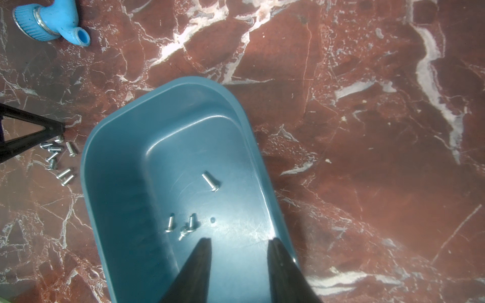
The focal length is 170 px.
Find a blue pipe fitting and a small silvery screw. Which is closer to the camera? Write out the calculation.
Blue pipe fitting: at (46, 23), depth ≈ 22.2 cm
Small silvery screw: at (214, 186), depth ≈ 19.1 cm
Comparison: 19.1 < 22.2
Closer to the camera: small silvery screw
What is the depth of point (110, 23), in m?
0.229
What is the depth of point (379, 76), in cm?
15.6
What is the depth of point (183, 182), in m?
0.203
